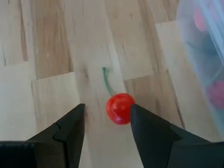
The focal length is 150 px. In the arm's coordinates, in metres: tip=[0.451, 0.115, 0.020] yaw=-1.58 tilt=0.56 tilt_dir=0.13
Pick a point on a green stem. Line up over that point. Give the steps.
Green stem: pixel (106, 82)
Spot straight below the gripper: (110, 112)
Offset right in the picture: about -0.003 m
Offset up in the picture: about 0.028 m
Picture right, in the arm's axes = (cos(yaw), sin(yaw)) = (cos(-1.58), sin(-1.58)) = (-0.009, -1.000)
Picture up, in the arm's axes = (-sin(yaw), cos(yaw)) = (1.000, -0.009)
Move = offset right * picture right + offset up * picture up = -0.003 * (-0.009, -1.000) + 0.028 * (1.000, -0.009) = (0.028, 0.003) m
Goal = tip + move = (0.451, 0.115) + (0.028, 0.003) = (0.479, 0.118) m
Distance to move = sqrt(0.028^2 + 0.003^2) = 0.028 m
Lined up before moving (within 0.02 m)? 0.028 >= 0.02, so no
